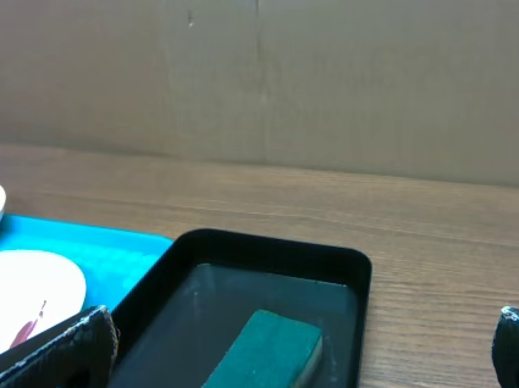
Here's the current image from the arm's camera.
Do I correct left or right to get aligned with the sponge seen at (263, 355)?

Left.

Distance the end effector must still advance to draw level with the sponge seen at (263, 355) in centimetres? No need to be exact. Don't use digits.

Thirteen centimetres.

